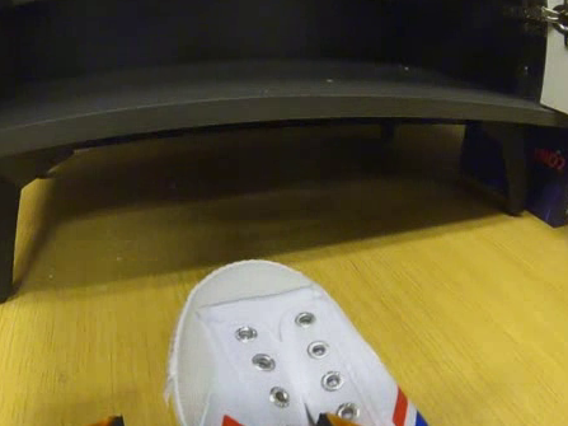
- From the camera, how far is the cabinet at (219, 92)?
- 22.1 centimetres
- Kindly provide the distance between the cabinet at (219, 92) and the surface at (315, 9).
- 32.4 centimetres
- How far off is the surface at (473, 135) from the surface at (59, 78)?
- 47.7 centimetres
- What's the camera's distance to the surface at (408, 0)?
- 44.7 centimetres
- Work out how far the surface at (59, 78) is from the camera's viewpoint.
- 38.1 centimetres
